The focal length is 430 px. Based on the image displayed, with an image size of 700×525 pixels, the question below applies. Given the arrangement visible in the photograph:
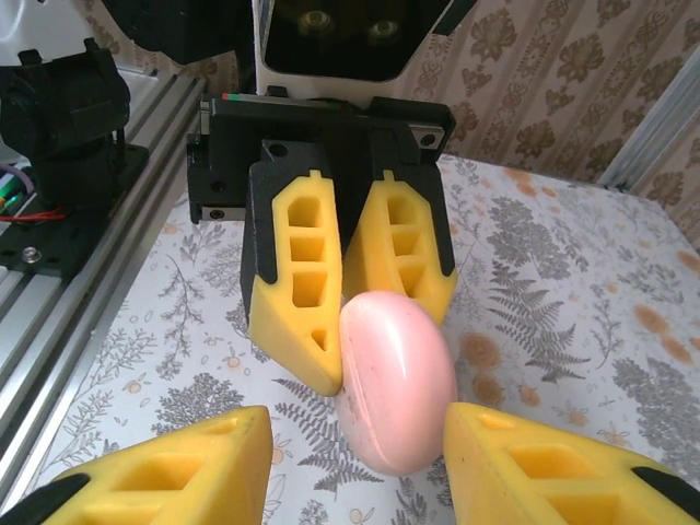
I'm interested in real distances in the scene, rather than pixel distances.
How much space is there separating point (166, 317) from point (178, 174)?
8.17 inches

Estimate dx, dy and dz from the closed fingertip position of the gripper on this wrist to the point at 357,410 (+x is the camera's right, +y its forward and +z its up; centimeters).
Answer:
(0.0, 1.7, -0.3)

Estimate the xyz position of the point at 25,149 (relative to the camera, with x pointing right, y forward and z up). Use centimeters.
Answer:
(-26.1, 33.6, 9.0)

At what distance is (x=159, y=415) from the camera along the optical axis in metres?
0.30

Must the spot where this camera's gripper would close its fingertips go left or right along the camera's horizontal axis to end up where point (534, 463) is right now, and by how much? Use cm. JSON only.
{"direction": "right", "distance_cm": 2.9}

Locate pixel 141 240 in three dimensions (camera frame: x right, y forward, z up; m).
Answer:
(-0.205, 0.411, 0.021)

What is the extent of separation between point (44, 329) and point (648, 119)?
863mm

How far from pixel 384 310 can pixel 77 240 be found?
37.7 centimetres

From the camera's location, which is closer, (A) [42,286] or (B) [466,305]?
(A) [42,286]

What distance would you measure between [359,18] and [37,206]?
393 mm

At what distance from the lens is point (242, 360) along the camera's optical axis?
34.3 cm

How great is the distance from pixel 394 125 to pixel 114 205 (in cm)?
36.6

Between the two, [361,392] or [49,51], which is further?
[49,51]

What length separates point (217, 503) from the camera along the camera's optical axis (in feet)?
0.20

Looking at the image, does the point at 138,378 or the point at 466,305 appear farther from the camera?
the point at 466,305

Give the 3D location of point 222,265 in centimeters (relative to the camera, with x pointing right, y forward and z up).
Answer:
(-12.5, 40.8, -0.3)

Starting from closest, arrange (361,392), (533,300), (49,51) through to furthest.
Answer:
1. (361,392)
2. (49,51)
3. (533,300)

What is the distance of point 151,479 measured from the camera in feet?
0.23

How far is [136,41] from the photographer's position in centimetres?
22.5

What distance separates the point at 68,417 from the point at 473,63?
0.66 m

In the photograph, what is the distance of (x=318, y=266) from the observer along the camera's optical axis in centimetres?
12.6

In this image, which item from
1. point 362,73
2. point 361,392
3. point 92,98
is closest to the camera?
point 361,392

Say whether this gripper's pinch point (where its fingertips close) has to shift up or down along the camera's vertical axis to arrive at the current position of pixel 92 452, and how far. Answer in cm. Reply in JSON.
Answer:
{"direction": "down", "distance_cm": 8.8}

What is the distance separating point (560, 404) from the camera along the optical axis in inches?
14.93

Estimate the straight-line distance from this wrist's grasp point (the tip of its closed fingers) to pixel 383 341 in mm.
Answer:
21

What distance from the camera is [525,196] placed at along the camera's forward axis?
0.62 metres

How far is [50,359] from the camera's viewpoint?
0.32 meters
